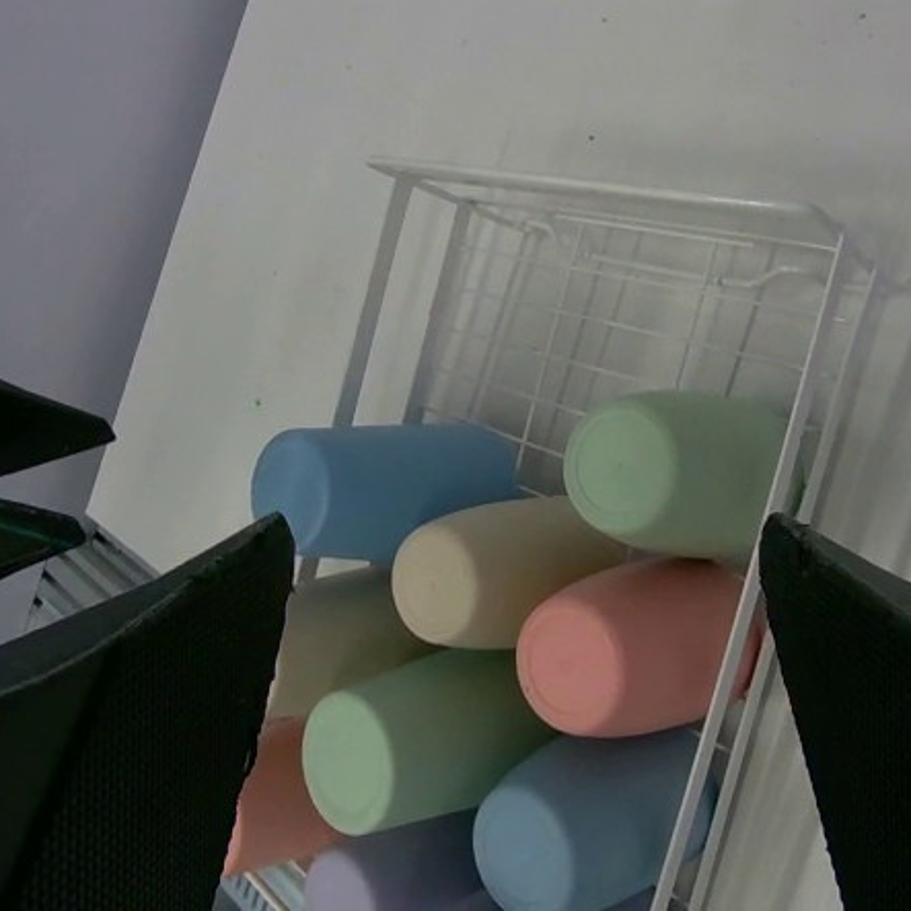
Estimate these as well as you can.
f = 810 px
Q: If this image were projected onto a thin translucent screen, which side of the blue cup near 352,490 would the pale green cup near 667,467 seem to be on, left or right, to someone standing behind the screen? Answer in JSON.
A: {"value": "left"}
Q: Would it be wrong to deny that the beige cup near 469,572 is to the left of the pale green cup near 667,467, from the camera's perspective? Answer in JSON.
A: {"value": "yes"}
